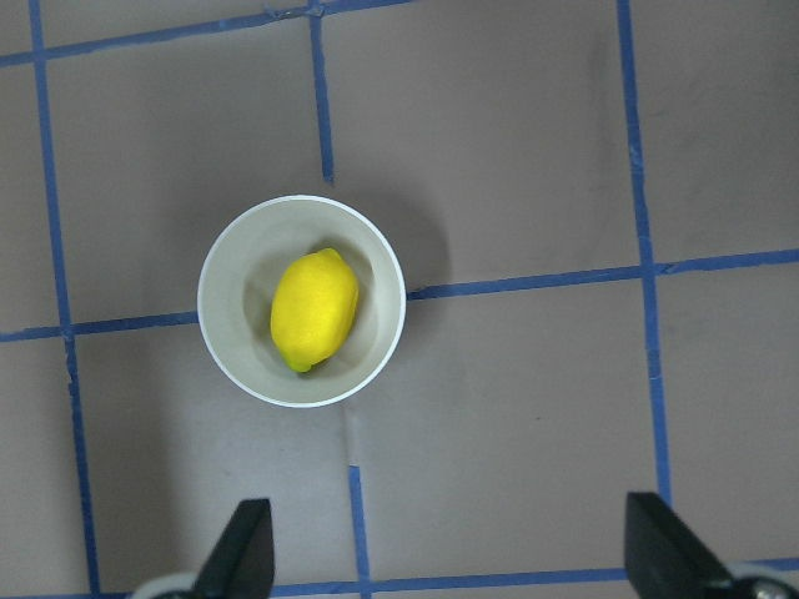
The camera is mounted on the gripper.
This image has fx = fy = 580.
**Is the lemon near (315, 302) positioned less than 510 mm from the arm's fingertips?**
yes

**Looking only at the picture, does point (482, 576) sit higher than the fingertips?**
no

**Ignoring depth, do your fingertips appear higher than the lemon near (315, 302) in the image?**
no

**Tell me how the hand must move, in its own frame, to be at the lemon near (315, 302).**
76 mm left, 26 mm up and 265 mm forward

